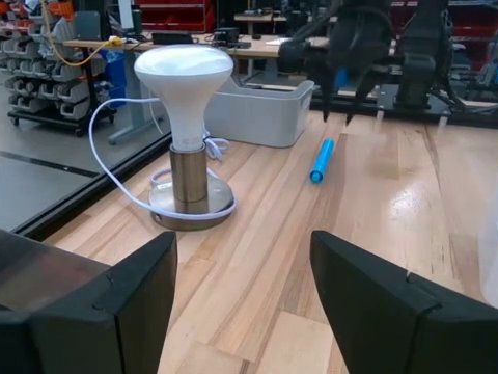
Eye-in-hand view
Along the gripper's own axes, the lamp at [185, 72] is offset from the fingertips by 3.8 cm left, 5.2 cm up and 21.3 cm forward.
